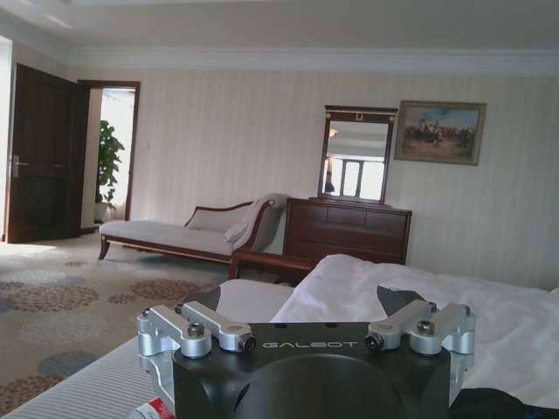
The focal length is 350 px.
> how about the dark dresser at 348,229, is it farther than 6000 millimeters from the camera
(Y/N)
N
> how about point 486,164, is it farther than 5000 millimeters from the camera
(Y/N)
N
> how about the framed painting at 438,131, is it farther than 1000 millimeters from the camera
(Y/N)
Y
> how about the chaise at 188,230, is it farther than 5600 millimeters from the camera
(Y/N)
N
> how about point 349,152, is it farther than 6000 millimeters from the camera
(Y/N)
N
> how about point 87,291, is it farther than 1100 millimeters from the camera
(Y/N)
Y
